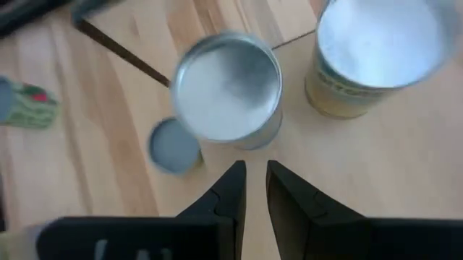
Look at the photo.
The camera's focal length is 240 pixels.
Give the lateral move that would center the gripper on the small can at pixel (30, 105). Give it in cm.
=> left: 28.1 centimeters
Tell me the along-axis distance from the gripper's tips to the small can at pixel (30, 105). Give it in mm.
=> roughly 203 millimeters
